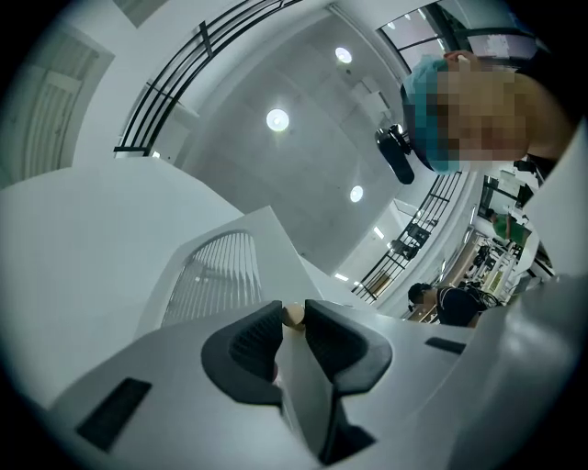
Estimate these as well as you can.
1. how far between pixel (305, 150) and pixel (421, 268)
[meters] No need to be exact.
Roughly 4.9 m.
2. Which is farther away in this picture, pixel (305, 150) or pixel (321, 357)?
Pixel (305, 150).
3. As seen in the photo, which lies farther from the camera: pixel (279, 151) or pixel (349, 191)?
Pixel (349, 191).
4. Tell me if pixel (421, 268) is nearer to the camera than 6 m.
Yes.
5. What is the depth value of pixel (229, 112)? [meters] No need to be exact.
Roughly 2.6 m.
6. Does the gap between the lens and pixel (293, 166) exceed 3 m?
Yes.
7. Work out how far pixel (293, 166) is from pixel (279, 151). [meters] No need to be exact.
Roughly 0.6 m.
